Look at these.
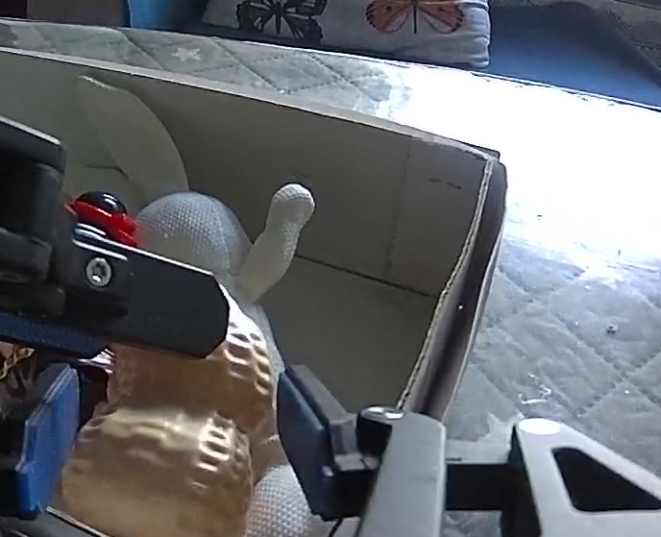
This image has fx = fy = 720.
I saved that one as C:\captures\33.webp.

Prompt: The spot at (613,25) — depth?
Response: From the viewpoint of this photo, the spot at (613,25) is 1565mm away.

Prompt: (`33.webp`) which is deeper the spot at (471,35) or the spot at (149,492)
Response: Comparing the spot at (471,35) with the spot at (149,492), the object at greater depth is the spot at (471,35).

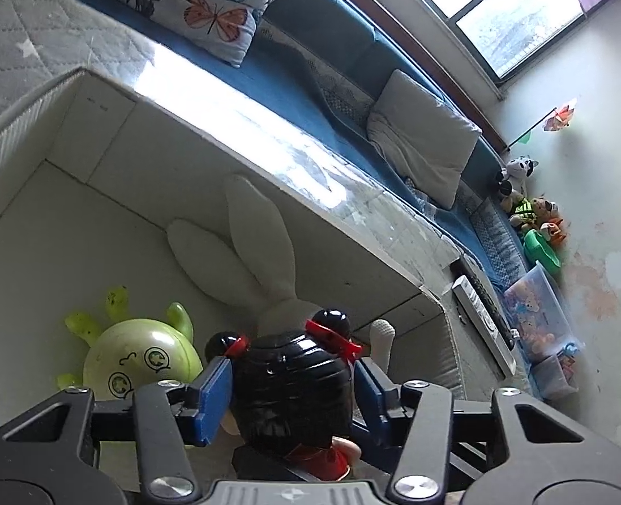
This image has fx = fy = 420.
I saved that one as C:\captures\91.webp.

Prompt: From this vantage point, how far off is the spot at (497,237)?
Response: The spot at (497,237) lies at roughly 2046mm from the camera.

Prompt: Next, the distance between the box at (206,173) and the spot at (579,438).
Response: Straight-line distance, the box at (206,173) to the spot at (579,438): 194mm.

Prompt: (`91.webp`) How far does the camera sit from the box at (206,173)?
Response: The box at (206,173) is at a depth of 207mm.

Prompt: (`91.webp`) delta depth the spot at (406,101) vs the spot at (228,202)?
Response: The spot at (406,101) is more remote from the camera than the spot at (228,202) by 1544mm.

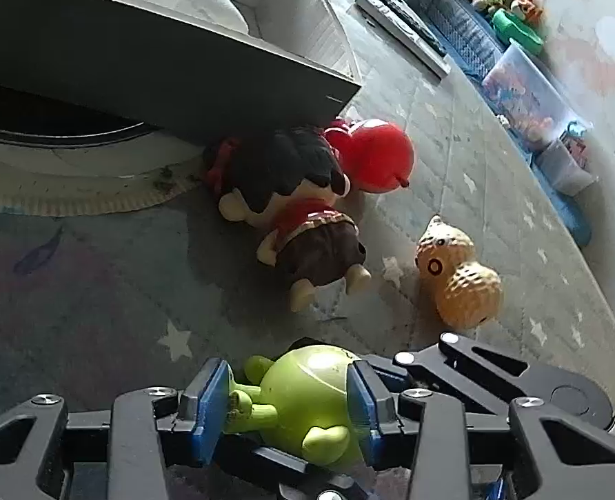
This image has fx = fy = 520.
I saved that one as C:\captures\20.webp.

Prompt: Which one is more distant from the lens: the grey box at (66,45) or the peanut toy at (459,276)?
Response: Depth comparison of the grey box at (66,45) and the peanut toy at (459,276): the farther is the peanut toy.

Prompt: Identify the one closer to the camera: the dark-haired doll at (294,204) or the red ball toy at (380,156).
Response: Comparing the dark-haired doll at (294,204) and the red ball toy at (380,156), the smaller distance from the camera belongs to the dark-haired doll.

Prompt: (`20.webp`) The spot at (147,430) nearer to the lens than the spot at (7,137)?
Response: yep

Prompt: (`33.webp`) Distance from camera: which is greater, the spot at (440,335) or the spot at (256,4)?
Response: Of the pair the spot at (440,335) and the spot at (256,4), the one farther out is the spot at (256,4).

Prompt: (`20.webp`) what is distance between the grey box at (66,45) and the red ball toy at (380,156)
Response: The straight-line distance between the grey box at (66,45) and the red ball toy at (380,156) is 191mm.

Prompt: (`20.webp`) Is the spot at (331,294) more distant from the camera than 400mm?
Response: nope

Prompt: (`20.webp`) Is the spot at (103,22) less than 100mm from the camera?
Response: nope

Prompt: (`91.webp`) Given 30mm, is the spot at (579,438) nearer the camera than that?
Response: nope

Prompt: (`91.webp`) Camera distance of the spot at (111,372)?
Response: The spot at (111,372) appears at a camera distance of 126mm.

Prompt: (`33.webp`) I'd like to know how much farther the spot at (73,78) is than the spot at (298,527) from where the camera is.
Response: The spot at (73,78) is more remote from the camera than the spot at (298,527) by 128mm.

